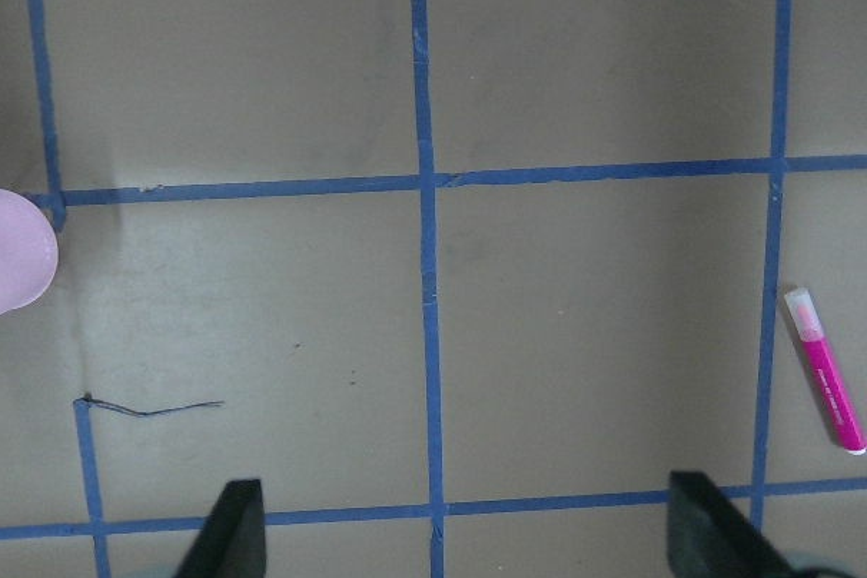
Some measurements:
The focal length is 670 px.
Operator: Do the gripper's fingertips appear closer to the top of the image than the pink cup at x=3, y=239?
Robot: No.
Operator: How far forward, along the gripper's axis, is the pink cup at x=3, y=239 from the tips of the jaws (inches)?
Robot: About 9.1 inches.
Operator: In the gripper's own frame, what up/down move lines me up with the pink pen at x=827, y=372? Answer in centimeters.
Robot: Shift 6.2 centimeters down.
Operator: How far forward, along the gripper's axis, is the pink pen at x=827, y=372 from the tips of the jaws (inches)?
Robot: About 11.9 inches.
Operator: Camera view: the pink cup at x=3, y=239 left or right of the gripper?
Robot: The answer is left.
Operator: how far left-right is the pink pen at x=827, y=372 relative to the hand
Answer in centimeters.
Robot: My estimate is 27.9 centimeters to the right.
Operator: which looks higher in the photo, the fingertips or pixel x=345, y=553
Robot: In the photo, the fingertips appear higher than pixel x=345, y=553.
